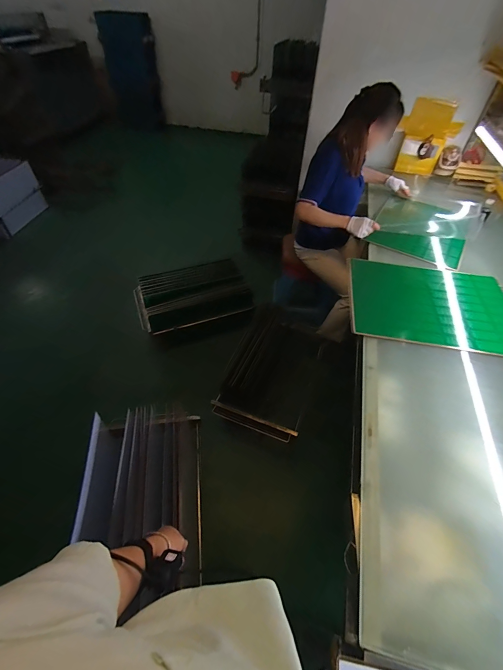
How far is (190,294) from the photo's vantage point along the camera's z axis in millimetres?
1528

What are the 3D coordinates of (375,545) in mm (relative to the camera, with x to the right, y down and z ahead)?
(238, 404, 575)

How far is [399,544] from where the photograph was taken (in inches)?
23.55

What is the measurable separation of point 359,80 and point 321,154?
26.97 inches

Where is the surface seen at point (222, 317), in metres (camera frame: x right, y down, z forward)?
(-0.158, -0.098, 1.656)

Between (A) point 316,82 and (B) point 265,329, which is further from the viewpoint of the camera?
(A) point 316,82

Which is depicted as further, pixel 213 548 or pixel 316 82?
pixel 316 82

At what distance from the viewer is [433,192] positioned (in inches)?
68.95

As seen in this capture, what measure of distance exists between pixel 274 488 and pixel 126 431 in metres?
0.568

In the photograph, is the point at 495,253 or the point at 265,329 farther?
the point at 495,253

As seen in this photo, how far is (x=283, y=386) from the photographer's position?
128.0 cm

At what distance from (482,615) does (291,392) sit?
2.671 ft

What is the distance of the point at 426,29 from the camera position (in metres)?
1.390

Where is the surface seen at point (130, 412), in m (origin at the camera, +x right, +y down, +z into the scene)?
(-0.418, 0.268, 1.035)

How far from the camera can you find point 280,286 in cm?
168.8

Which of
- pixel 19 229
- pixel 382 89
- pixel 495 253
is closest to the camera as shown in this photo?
pixel 382 89

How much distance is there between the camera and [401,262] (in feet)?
3.855

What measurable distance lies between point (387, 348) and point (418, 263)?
0.511 metres

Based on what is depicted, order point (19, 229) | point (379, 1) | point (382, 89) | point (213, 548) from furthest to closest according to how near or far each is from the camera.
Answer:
point (19, 229) → point (379, 1) → point (382, 89) → point (213, 548)

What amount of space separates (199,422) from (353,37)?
1.953 meters

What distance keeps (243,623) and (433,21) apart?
219.8 cm

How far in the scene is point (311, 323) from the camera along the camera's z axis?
172.7 centimetres

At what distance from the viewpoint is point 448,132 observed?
5.216ft
